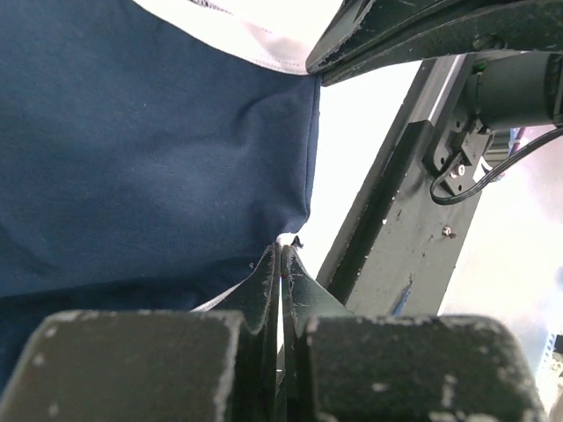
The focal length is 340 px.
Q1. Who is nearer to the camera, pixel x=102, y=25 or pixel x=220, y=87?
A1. pixel x=102, y=25

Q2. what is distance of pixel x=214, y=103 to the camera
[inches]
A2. approx. 6.3 in

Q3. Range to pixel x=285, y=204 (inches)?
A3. approx. 6.7 in

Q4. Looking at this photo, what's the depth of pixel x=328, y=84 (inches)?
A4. approx. 6.3 in

